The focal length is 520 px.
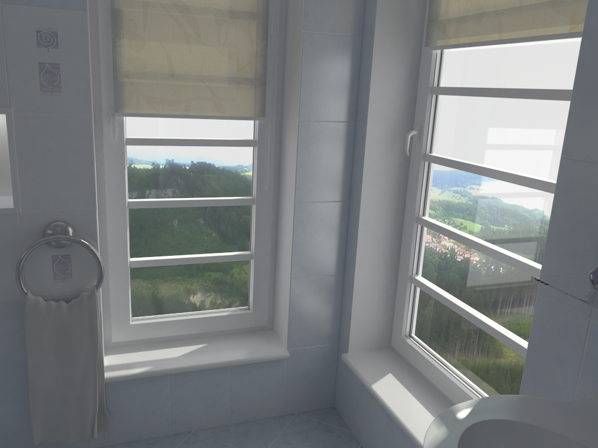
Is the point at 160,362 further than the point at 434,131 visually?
Yes

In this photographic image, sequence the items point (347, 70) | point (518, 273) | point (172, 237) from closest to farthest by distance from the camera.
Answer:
point (518, 273), point (347, 70), point (172, 237)

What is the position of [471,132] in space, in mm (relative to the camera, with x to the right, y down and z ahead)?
(593, -313, 1797)

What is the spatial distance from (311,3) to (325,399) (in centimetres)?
173

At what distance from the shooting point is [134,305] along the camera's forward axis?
88.2 inches

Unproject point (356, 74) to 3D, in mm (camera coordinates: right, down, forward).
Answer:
(233, -602, 2104)

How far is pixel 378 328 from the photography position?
2.34m

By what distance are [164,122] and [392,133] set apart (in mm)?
917

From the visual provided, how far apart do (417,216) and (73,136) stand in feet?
4.34

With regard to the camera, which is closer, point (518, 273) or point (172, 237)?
point (518, 273)

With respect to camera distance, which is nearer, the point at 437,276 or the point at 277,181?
the point at 437,276

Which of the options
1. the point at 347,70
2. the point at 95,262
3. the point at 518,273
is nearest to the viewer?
the point at 518,273

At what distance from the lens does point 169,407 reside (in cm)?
219

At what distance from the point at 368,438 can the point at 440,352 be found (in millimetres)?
488

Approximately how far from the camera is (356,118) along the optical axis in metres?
2.15

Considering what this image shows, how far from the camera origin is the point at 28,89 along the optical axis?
1.72 m

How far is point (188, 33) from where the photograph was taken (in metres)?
2.01

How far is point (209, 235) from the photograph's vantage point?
228 centimetres

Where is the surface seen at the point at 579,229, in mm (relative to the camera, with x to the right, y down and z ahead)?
(618, 11, 1154)

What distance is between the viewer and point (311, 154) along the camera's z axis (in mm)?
2126

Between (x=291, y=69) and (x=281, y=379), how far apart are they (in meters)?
1.35

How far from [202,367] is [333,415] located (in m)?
0.68

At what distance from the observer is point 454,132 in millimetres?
1887
